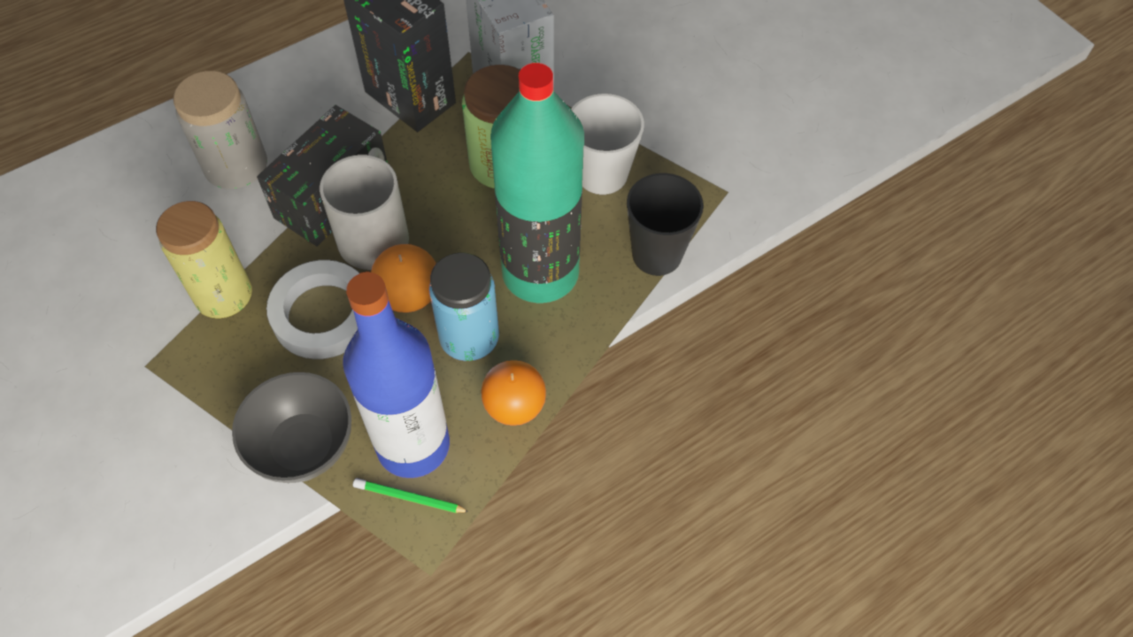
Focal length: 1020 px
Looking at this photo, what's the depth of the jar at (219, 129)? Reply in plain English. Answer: The estimated depth of the jar at (219, 129) from the camera is 1.118 metres.
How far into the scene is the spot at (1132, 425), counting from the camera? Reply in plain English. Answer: Looking through the camera, the spot at (1132, 425) is about 2.103 metres away.
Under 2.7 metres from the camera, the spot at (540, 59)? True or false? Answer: true
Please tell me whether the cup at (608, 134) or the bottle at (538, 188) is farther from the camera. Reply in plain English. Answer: When the cup at (608, 134) and the bottle at (538, 188) are compared by camera distance, the farther is the cup.
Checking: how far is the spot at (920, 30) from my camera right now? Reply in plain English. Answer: Seen from the camera, the spot at (920, 30) lies at a depth of 1.354 metres.
